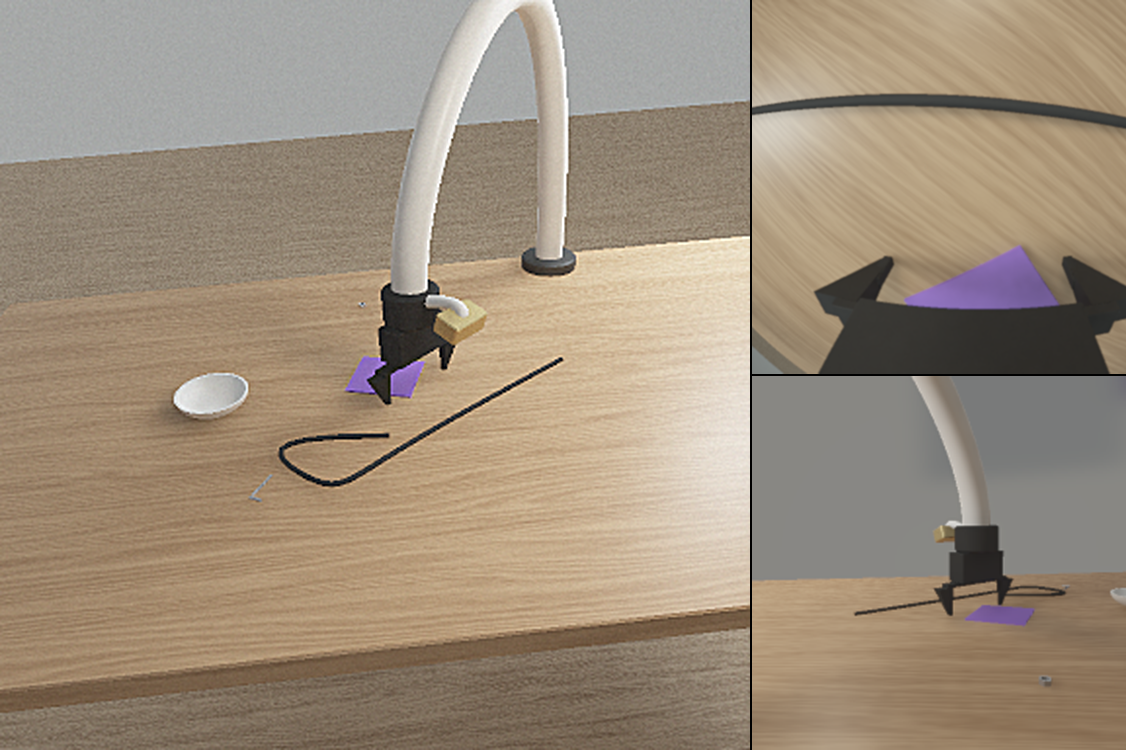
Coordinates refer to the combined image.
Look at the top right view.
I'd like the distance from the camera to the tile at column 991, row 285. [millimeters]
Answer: About 128 mm
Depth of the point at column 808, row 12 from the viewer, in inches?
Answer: About 4.3 in
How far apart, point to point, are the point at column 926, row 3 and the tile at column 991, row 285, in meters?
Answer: About 0.161 m
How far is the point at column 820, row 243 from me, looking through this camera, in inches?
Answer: About 6.0 in
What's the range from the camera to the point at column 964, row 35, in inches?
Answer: About 3.8 in
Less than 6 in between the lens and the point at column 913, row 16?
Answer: Yes
